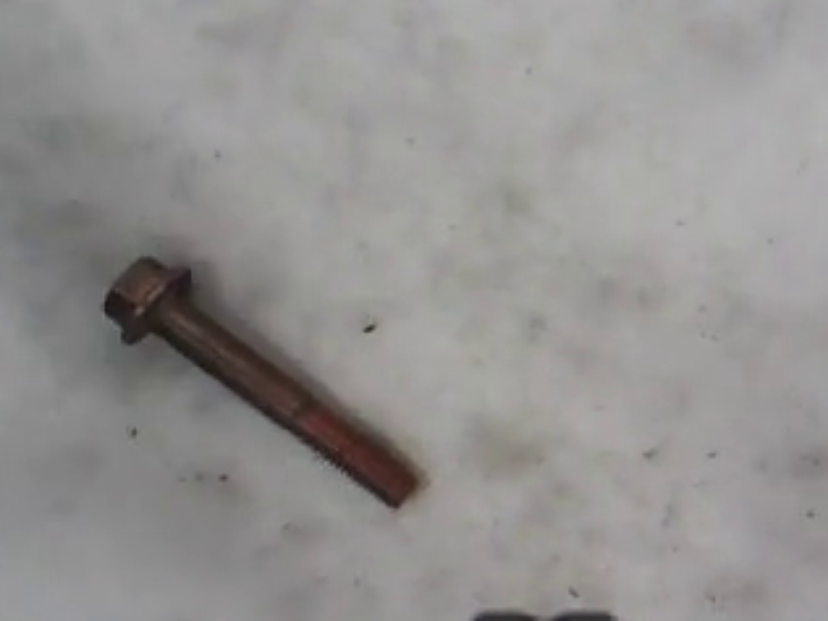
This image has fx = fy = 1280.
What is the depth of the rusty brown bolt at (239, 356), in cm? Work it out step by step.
Physical span ≈ 7.4 cm
Endpoints: (115, 279), (415, 466)
Span in pixels = sqrt((415 - 115)^2 + (466 - 279)^2) = 354 px
Distance from the camera = focal length * physical span / span in pixels = 1280 * 7.4 / 354 = 26.8 cm
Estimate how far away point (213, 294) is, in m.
0.278
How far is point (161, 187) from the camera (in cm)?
27.5
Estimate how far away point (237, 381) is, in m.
0.274
